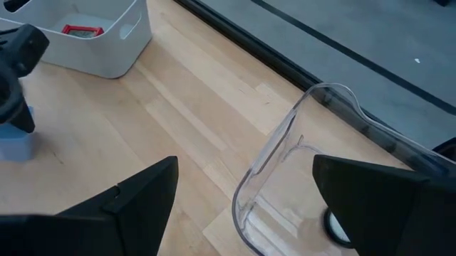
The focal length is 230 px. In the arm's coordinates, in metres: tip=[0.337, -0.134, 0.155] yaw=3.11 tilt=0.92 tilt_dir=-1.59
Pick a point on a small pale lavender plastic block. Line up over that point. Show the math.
Small pale lavender plastic block: pixel (16, 139)
Where the gripper would land: (237, 226)
Gap right in the picture ~ -0.244 m
Gap up in the picture ~ 0.079 m
Picture right, in the arm's axes = (cos(yaw), sin(yaw)) = (cos(3.11), sin(3.11)) = (-1.000, 0.032)
Picture up, in the arm's axes = (-sin(yaw), cos(yaw)) = (-0.032, -1.000)
Move = gap right * picture right + gap up * picture up = -0.244 * (-1.000, 0.032) + 0.079 * (-0.032, -1.000) = (0.241, -0.087) m
Target = tip + move = (0.337, -0.134) + (0.241, -0.087) = (0.578, -0.221) m
Distance to move = sqrt(0.241**2 + (-0.087)**2) = 0.256 m
Lined up to begin with (within 0.02 m)? 0.256 >= 0.02, so no
